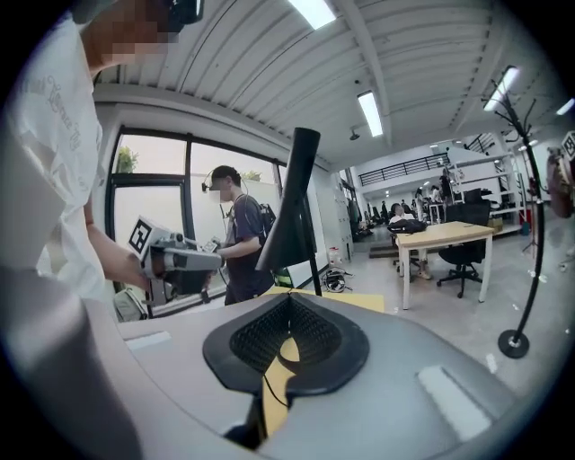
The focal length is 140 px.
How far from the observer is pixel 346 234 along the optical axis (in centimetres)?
311.0

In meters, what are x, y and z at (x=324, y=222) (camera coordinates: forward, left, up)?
(3.077, -0.798, 0.126)

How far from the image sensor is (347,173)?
4515mm

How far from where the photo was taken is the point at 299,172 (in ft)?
0.72

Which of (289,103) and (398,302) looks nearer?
(398,302)

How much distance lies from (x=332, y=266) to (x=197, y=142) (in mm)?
3341

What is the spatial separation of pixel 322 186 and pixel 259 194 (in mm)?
1862

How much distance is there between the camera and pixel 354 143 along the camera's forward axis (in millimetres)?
2827

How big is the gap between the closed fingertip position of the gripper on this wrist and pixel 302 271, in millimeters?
2425

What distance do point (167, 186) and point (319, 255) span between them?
2950mm

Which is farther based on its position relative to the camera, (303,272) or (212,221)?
(303,272)

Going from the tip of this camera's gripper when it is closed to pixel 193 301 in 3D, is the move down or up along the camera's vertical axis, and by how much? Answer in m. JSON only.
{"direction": "down", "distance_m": 0.845}

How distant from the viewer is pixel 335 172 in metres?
3.87

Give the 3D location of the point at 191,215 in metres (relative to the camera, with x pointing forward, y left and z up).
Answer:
(1.387, 1.154, 0.148)

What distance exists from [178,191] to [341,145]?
3.42 m

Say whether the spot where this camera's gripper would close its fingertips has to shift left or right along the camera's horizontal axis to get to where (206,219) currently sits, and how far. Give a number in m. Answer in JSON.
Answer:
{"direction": "left", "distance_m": 1.080}

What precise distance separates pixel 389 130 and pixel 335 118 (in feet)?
3.95

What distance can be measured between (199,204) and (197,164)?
0.57 m

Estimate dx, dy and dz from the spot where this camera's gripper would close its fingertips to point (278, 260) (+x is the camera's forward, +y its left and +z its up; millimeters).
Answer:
(161, 16, -12)

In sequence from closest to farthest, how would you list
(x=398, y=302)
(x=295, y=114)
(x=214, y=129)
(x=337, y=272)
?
(x=398, y=302) < (x=214, y=129) < (x=295, y=114) < (x=337, y=272)

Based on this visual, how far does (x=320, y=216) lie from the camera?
10.309 ft

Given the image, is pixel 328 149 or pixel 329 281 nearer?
pixel 329 281

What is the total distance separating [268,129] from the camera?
2.03m

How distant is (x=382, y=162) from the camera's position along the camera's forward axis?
413.9 cm

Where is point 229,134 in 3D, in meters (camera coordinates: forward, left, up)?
(1.667, 0.891, 1.375)

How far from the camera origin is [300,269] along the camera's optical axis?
2375 millimetres

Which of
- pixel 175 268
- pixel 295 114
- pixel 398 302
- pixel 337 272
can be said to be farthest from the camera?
pixel 337 272
